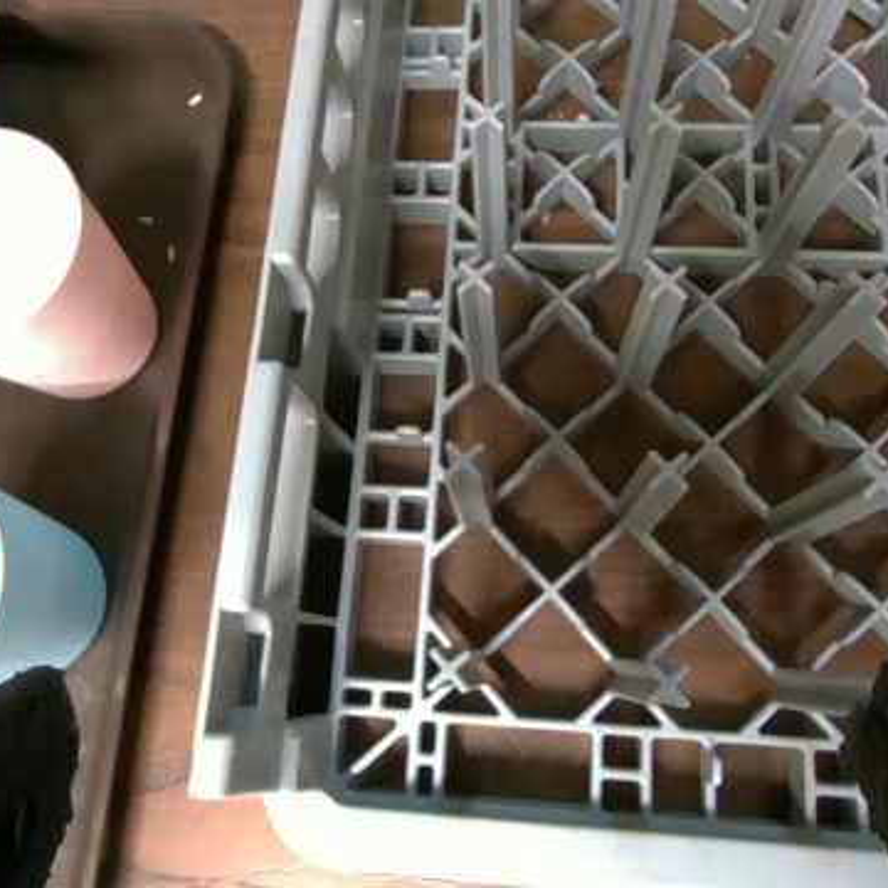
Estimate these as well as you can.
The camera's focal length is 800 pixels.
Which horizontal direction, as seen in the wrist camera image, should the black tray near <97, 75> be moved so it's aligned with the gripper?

right

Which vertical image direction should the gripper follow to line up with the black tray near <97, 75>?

up

